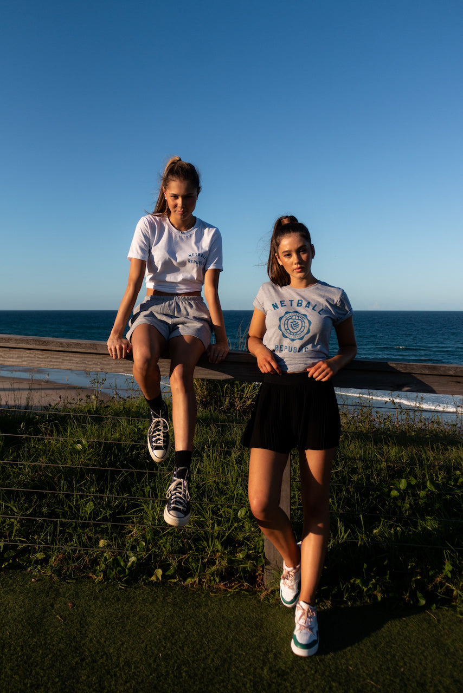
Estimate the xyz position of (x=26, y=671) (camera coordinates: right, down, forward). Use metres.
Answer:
(-0.83, 1.31, 1.77)

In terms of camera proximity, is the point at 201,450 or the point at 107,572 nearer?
the point at 107,572

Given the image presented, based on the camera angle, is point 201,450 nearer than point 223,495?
No

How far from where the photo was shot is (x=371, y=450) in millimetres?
3957

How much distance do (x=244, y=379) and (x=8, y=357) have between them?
1.42 meters

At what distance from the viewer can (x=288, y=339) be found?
2049mm

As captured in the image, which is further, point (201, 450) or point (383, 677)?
point (201, 450)

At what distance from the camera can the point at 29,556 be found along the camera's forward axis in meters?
2.54

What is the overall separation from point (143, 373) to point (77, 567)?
1224 mm

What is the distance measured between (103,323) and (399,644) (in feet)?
232

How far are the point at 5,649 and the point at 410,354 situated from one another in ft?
110

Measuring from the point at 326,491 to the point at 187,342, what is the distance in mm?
987

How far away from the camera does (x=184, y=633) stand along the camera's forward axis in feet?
6.61

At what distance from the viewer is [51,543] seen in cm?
262

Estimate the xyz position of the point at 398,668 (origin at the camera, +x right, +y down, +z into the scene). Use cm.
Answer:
(69, 134, 183)

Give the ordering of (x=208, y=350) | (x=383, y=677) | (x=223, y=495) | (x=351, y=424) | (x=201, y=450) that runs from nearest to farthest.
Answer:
(x=383, y=677)
(x=208, y=350)
(x=223, y=495)
(x=201, y=450)
(x=351, y=424)

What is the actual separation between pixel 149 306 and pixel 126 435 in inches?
67.4

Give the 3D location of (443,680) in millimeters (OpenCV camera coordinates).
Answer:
(853, 1348, 1768)

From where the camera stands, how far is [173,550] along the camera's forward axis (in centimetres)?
252

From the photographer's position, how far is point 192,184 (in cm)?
245

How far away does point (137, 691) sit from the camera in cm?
170

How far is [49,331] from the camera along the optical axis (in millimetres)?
55406

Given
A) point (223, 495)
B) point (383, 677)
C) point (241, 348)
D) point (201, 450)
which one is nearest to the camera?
point (383, 677)
